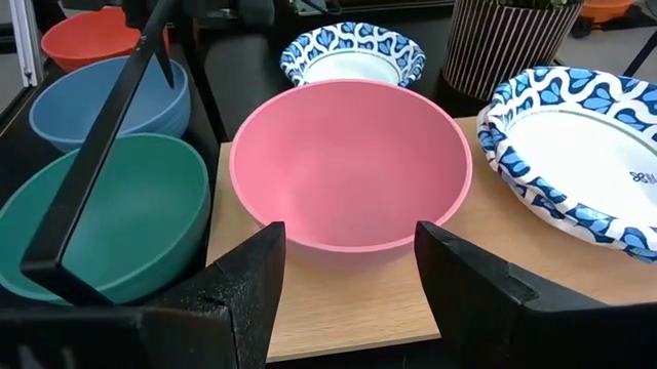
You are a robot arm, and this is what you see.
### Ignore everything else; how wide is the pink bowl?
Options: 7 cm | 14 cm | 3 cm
14 cm

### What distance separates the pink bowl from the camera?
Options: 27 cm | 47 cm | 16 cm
27 cm

